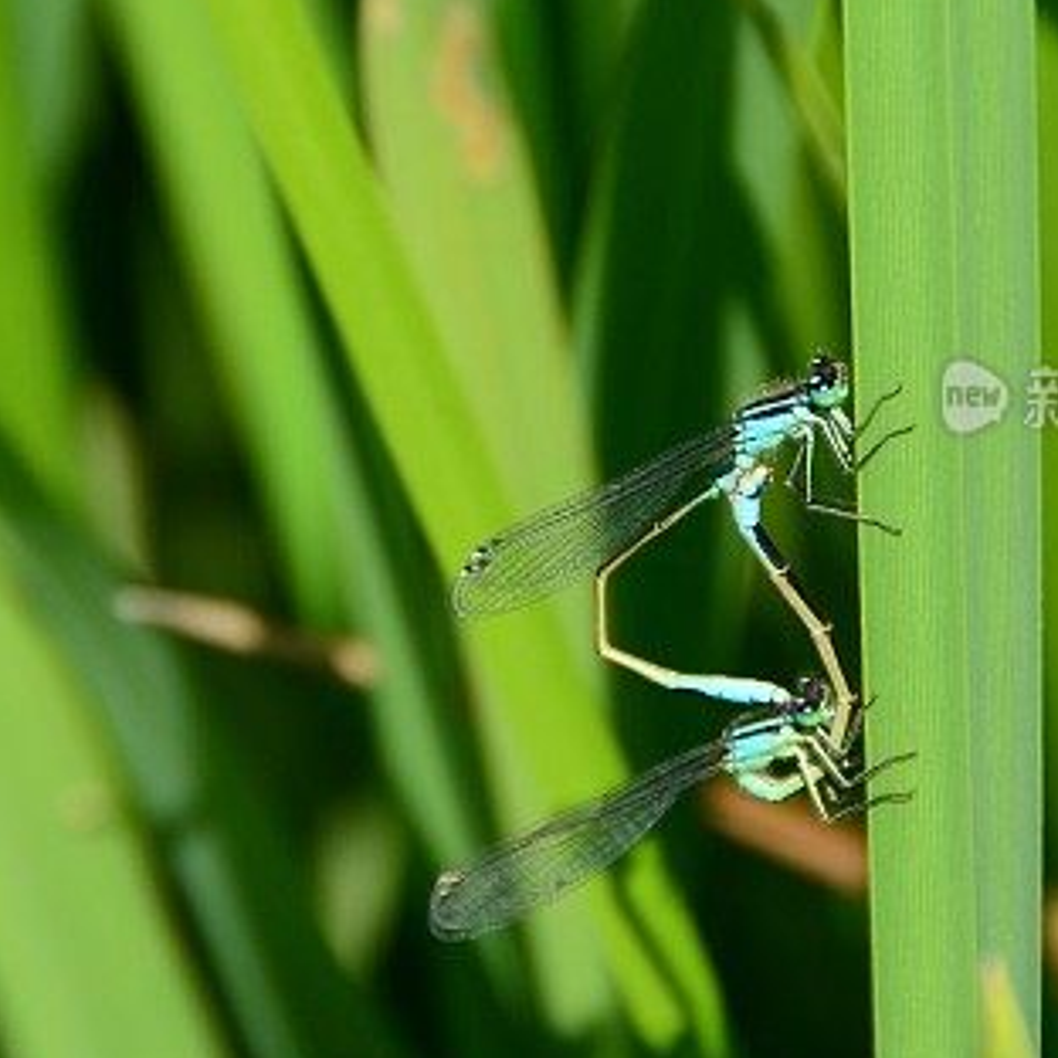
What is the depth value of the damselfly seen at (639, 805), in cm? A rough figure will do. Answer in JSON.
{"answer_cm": 21}
